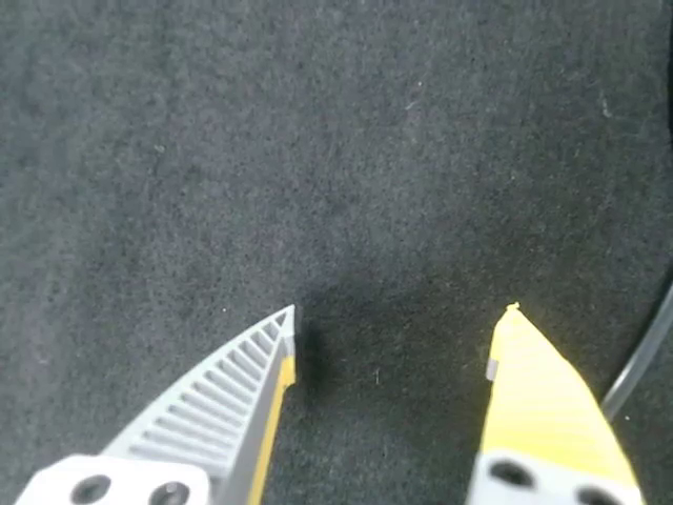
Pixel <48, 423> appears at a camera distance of 5.1 in.
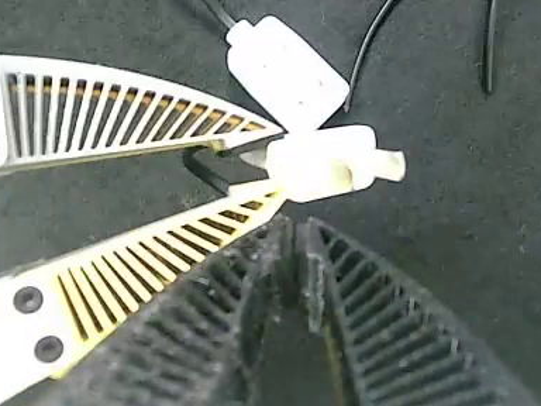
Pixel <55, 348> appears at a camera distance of 5.2 in.
